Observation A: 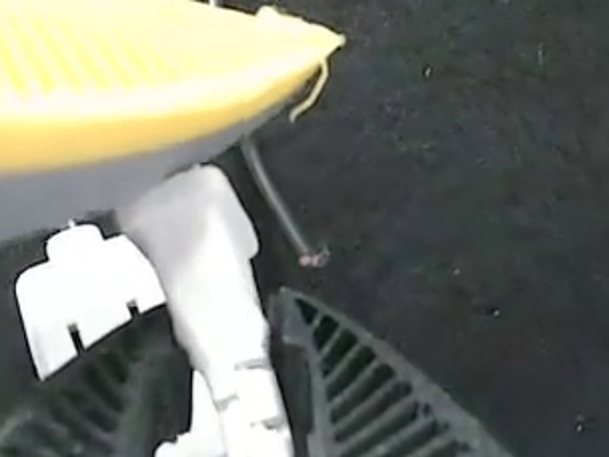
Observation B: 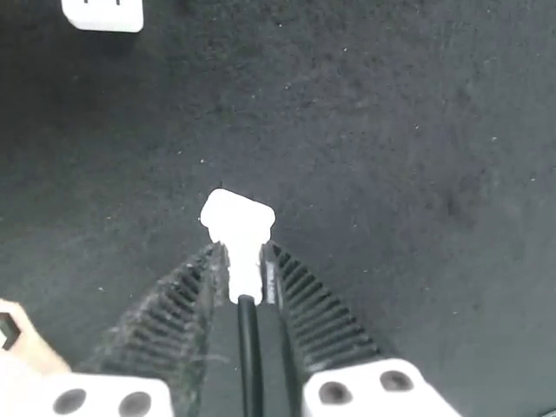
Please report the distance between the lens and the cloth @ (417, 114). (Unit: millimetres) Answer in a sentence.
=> The cloth @ (417, 114) is at a depth of 231 mm.
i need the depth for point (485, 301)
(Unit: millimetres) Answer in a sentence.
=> The scene depth at point (485, 301) is 286 mm.
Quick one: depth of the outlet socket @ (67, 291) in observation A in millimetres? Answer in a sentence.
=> The distance between the camera and the outlet socket @ (67, 291) in observation A comes out to 180 mm.
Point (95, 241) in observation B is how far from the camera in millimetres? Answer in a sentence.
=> Measured from the camera, point (95, 241) in observation B is 199 mm away.
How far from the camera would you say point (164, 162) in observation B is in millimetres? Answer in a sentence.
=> Along the camera's viewing axis, point (164, 162) in observation B is 199 mm out.
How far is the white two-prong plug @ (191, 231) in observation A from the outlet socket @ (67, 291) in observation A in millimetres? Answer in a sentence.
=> The segment joining the white two-prong plug @ (191, 231) in observation A and the outlet socket @ (67, 291) in observation A has a length of 74 mm.
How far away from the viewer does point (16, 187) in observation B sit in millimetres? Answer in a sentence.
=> The range from the camera to point (16, 187) in observation B is 184 mm.
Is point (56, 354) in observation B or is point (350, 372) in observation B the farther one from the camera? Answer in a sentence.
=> Of the two, point (56, 354) in observation B and point (350, 372) in observation B, the farther is point (56, 354) in observation B.
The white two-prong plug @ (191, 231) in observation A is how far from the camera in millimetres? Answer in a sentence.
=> The camera sees the white two-prong plug @ (191, 231) in observation A at a depth of 115 mm.
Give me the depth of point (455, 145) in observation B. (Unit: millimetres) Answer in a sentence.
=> Point (455, 145) in observation B appears at a camera distance of 244 mm.
